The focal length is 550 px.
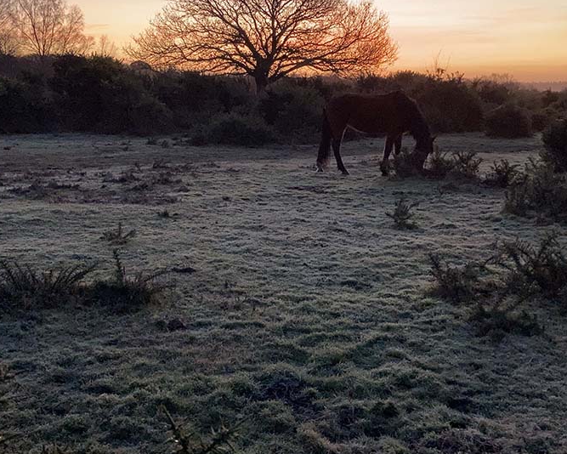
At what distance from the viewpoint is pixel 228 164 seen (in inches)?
456

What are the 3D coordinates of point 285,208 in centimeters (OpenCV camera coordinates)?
(2, -25, 732)

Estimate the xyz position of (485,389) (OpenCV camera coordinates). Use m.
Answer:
(1.08, 0.86, 2.97)

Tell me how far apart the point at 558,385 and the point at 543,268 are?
4.64 feet

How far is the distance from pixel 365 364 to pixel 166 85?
725 inches

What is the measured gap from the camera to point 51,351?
132 inches

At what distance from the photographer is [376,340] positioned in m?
3.52

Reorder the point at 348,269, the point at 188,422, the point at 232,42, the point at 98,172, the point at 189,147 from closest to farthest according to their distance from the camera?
the point at 188,422
the point at 348,269
the point at 98,172
the point at 189,147
the point at 232,42

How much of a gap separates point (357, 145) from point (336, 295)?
11.6 metres

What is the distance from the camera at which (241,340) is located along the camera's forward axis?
3522 mm

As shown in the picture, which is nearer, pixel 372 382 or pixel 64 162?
pixel 372 382

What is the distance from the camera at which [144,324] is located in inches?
147

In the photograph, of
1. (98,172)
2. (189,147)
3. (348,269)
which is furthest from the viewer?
(189,147)

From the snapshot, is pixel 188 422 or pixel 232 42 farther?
pixel 232 42

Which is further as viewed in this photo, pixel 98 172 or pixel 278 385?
pixel 98 172

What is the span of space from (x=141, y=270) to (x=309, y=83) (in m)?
17.3

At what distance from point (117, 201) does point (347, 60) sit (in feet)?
61.4

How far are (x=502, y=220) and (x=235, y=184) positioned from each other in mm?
4344

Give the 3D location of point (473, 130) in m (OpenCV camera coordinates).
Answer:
(6.52, -3.31, 18.37)

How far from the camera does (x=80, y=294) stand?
411 cm

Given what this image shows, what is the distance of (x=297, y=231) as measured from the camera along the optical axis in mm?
6133

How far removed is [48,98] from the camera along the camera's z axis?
17.4m

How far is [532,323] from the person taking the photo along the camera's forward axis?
360 cm
